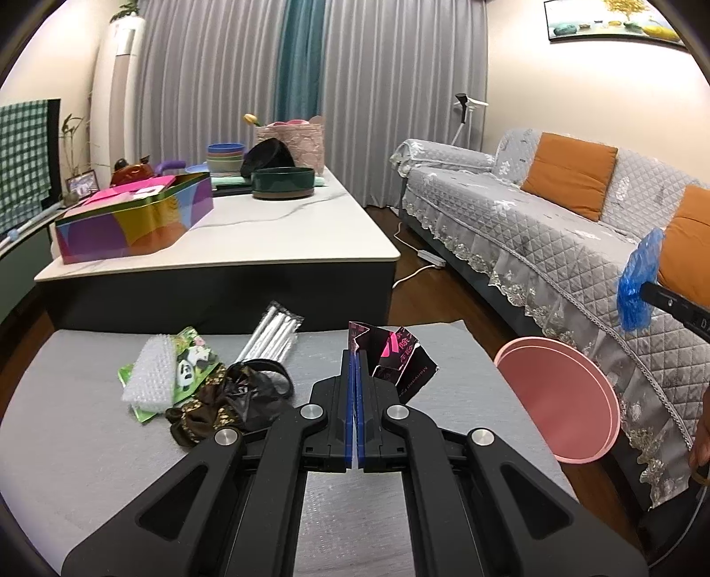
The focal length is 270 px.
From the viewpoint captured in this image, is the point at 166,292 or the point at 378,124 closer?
the point at 166,292

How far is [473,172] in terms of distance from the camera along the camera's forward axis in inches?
62.70

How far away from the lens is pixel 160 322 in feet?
0.941

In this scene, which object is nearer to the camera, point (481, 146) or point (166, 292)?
point (166, 292)

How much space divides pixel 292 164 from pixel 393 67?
69.20 inches

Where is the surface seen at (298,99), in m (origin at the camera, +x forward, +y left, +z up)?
(1.568, 0.401, 1.346)

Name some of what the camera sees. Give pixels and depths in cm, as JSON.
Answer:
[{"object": "pink basket", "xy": [291, 135], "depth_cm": 69.0}, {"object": "teal panel", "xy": [299, 58], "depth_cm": 139.3}, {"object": "white-topped bench", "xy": [249, 239], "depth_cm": 32.6}, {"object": "quilted grey sofa", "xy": [532, 221], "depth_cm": 65.2}, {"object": "multicoloured tin", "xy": [132, 221], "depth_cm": 25.2}, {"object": "dark green bowl", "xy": [282, 183], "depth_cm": 51.3}]

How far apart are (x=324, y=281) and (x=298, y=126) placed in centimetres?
61.9

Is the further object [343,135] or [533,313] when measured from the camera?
[343,135]

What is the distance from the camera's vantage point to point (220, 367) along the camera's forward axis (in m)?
0.251

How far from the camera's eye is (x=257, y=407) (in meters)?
0.194

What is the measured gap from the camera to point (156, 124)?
4.626ft

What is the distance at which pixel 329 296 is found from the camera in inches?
12.38

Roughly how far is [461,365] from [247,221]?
368 mm

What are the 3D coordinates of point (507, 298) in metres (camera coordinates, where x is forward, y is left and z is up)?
(0.787, -0.492, -0.028)

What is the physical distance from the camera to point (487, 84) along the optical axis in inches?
66.17

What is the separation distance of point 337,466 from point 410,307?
0.916 meters

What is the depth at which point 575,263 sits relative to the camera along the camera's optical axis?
1.671 feet
